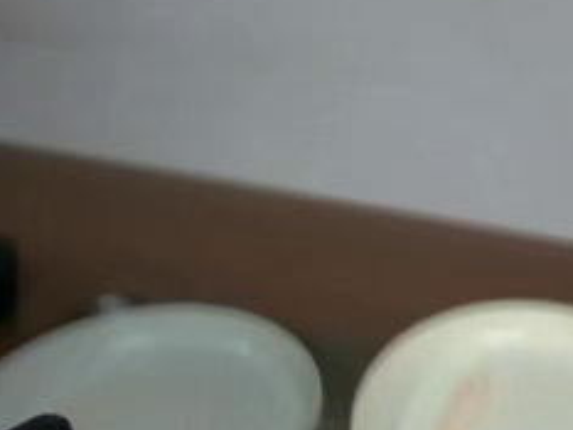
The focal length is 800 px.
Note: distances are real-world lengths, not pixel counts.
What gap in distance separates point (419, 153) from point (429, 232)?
0.222 ft

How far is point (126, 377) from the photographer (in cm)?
50.9

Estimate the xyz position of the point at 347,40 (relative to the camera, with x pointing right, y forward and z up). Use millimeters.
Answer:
(52, 663, 145)

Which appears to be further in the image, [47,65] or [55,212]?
[47,65]

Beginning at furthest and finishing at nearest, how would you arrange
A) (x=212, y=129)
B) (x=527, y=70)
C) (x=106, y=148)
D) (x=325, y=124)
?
1. (x=106, y=148)
2. (x=212, y=129)
3. (x=325, y=124)
4. (x=527, y=70)

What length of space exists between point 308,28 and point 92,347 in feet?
1.022

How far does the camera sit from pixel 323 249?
0.653 m

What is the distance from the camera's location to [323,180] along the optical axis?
732mm

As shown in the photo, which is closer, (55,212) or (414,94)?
(414,94)

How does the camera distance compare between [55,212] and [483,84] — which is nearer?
[483,84]

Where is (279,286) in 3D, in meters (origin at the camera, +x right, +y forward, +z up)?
(-0.002, 0.605, -0.052)

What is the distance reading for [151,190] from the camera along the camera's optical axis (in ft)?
2.520

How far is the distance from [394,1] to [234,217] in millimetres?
230

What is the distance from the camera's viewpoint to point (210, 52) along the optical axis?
0.733 m

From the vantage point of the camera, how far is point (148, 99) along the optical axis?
0.786 meters

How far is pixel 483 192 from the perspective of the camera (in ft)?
2.171

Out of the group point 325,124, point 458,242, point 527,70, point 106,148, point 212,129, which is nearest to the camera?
point 527,70

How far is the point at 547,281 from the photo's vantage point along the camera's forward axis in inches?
23.03

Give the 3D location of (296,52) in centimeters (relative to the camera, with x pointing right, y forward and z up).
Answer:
(1.0, 69.2, 13.9)

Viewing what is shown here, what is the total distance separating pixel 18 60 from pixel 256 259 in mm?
358

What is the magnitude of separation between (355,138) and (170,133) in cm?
18.9

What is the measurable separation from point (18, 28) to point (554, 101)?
0.518 meters

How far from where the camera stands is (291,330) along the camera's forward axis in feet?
1.805
